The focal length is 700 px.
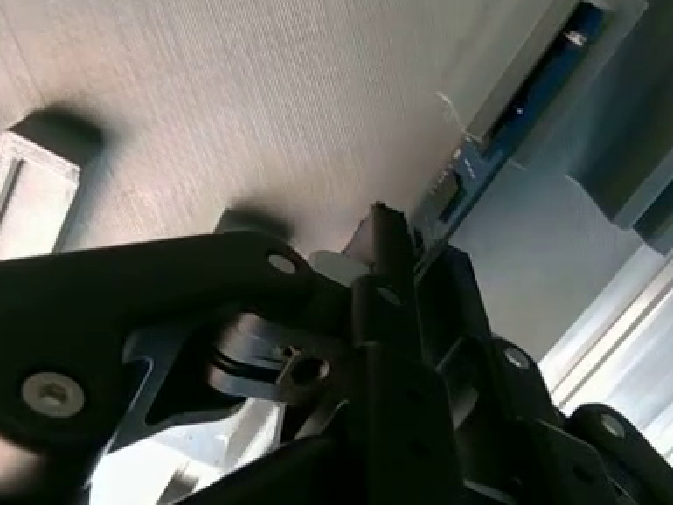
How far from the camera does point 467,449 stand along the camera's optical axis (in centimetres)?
10.4

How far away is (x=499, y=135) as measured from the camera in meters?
0.131

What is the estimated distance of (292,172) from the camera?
0.525 ft

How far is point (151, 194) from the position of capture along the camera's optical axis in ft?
0.537

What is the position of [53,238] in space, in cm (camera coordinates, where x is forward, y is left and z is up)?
(16.0, 6.4, 0.3)

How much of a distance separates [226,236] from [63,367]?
0.149ft

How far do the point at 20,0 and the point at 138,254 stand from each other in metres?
0.074

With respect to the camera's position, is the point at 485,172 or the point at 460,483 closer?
the point at 460,483

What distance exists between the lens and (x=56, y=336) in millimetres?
83

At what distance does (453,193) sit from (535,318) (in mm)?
53

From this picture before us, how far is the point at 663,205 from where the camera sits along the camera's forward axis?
13.7cm

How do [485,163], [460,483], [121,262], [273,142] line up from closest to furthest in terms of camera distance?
[460,483]
[121,262]
[485,163]
[273,142]

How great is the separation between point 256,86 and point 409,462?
0.320 ft

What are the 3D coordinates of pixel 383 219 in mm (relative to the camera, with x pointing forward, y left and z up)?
(148, -10, 7)

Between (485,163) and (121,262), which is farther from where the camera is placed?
(485,163)

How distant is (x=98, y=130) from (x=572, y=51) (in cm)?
10.0

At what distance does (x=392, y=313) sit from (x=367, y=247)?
0.029 meters

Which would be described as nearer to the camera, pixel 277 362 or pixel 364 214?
pixel 277 362

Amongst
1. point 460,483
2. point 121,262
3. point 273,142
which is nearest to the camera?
point 460,483

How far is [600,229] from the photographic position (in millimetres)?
162

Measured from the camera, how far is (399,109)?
0.502ft

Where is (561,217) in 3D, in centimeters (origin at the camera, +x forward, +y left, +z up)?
(16.2, -5.3, 0.8)

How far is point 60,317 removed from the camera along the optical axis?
8.6cm
